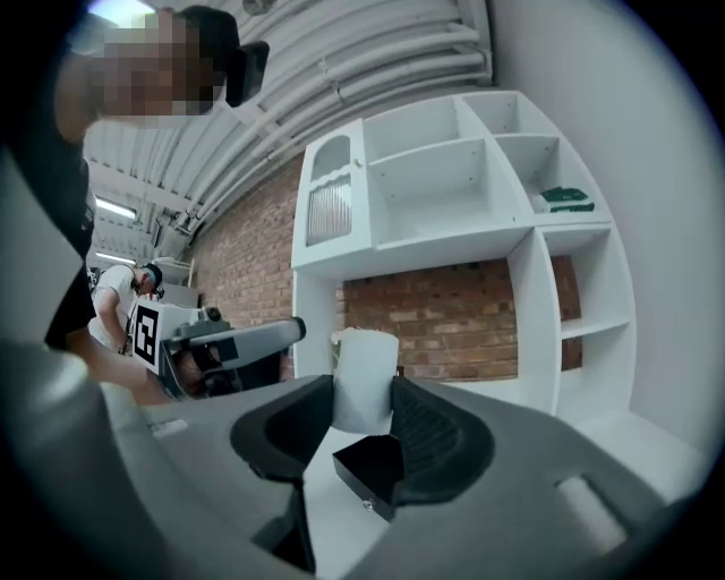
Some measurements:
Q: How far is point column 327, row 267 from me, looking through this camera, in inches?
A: Roughly 23.4 in.
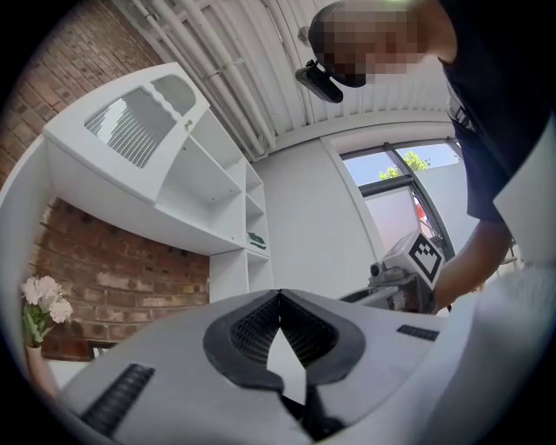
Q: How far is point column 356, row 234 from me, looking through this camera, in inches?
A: Roughly 40.8 in.
